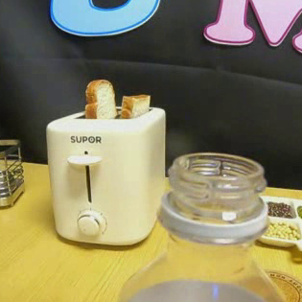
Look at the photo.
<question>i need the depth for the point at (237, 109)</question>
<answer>68.1 cm.</answer>
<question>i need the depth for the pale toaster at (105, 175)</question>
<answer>33.3 cm.</answer>
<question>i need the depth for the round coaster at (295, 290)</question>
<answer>25.3 cm.</answer>
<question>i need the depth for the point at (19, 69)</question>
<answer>70.6 cm.</answer>
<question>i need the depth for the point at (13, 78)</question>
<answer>71.1 cm.</answer>
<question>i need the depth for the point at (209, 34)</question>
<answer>65.7 cm.</answer>
